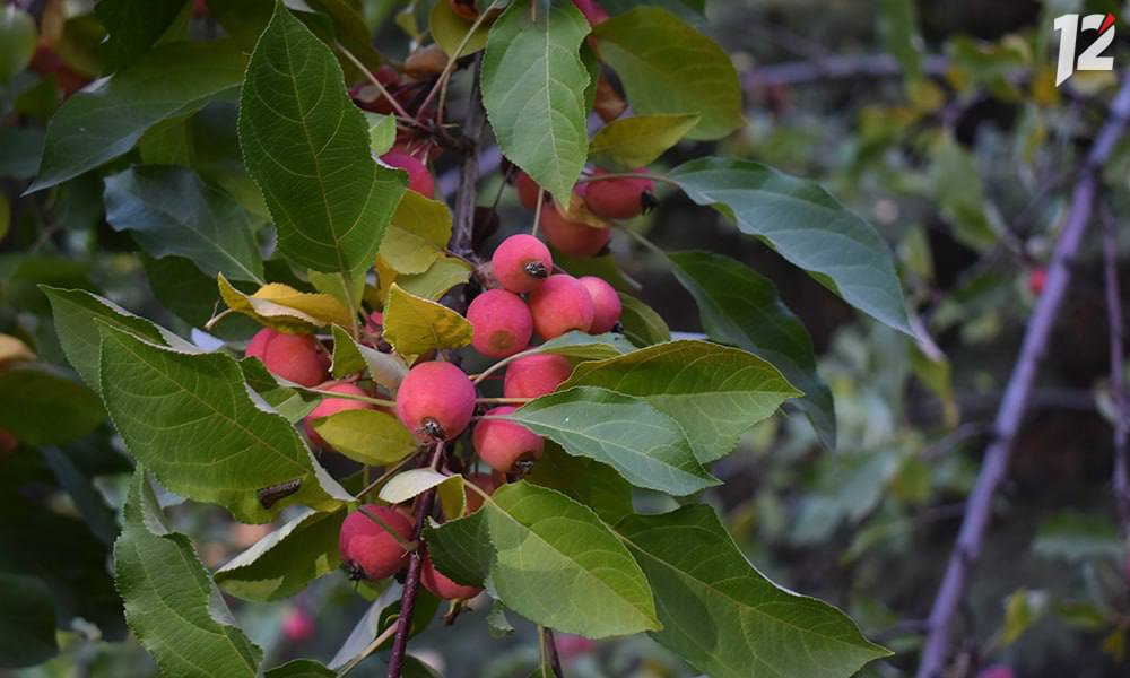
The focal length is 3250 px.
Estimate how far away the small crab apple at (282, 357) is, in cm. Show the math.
Opposite edges: (249, 342), (329, 368)
Physical span ≈ 2.1 cm
Apparent span = √((329 - 249)² + (368 - 342)²) = 84 px
Depth = focal length · physical span / apparent span = 3250 · 2.1 / 84 = 81.2 cm
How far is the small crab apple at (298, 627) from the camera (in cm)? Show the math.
Opposite edges: (298, 608), (298, 642)
Physical span ≈ 2.6 cm
Apparent span = 642 - 608 = 34 px
Depth = focal length · physical span / apparent span = 3250 · 2.6 / 34 = 248.5 cm
